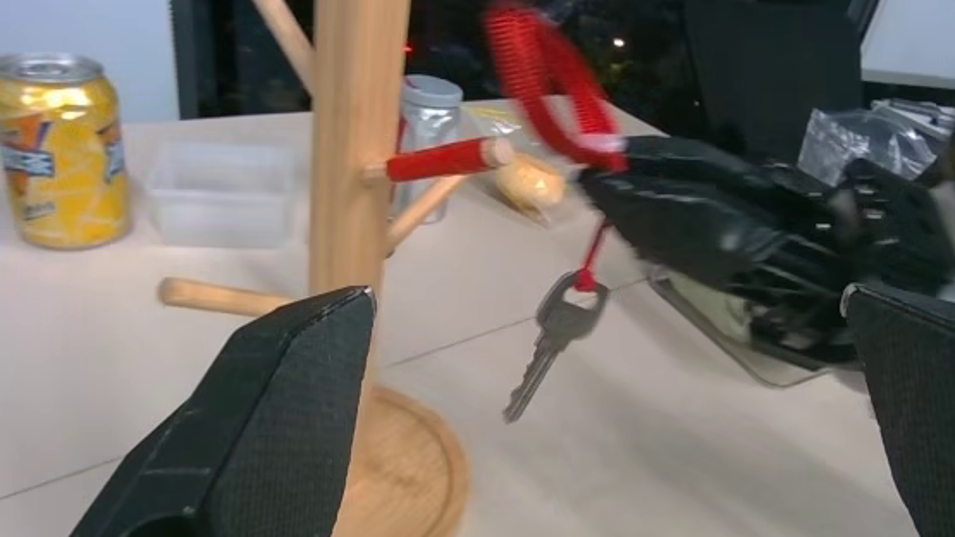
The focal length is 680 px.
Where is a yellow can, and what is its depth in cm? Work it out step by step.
Pixel: (59, 148)
Edge pixels: (48, 54), (76, 250)
Size in the image = √((76 - 48)² + (250 - 54)²) = 198 px
Physical size ≈ 12.8 cm
Distance from the camera = focal length · physical size / size in the image = 680 · 12.8 / 198 = 44.0 cm
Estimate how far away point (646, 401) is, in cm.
43.6
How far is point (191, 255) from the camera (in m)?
0.479
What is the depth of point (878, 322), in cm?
9.3
